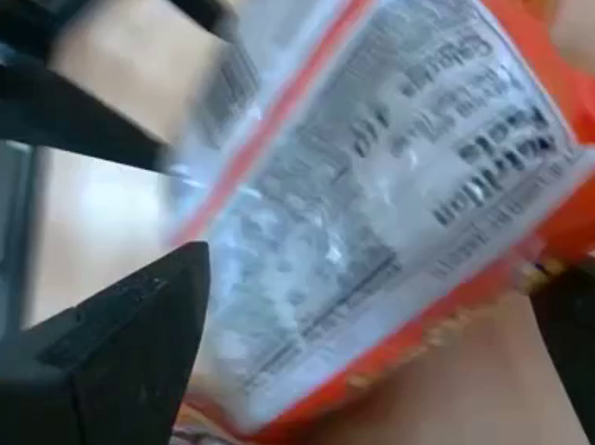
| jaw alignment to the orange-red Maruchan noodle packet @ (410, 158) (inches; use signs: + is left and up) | [-0.2, 1.1] |
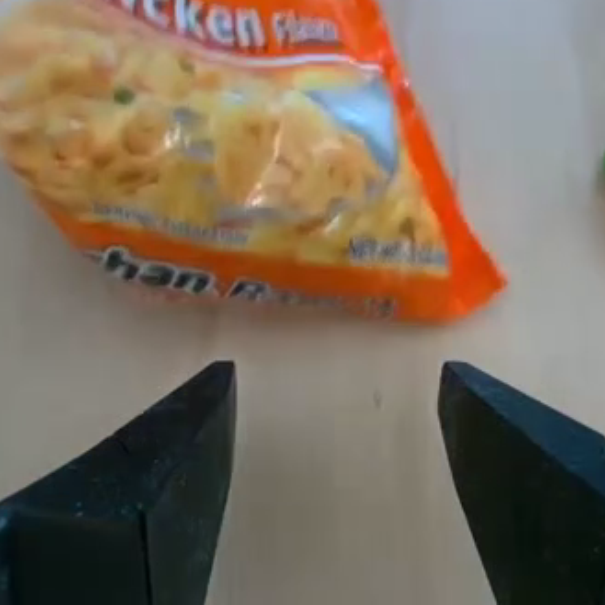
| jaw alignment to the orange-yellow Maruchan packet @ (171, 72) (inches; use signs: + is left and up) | [1.1, 2.1] |
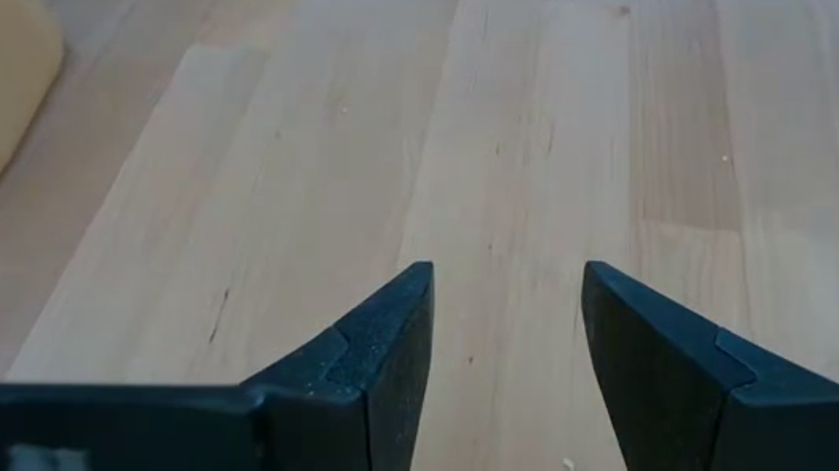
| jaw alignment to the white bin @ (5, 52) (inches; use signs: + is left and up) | [8.6, 1.4] |
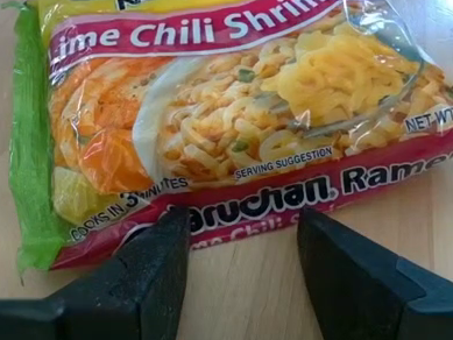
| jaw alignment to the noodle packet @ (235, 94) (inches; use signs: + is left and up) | [0.1, 1.4] |
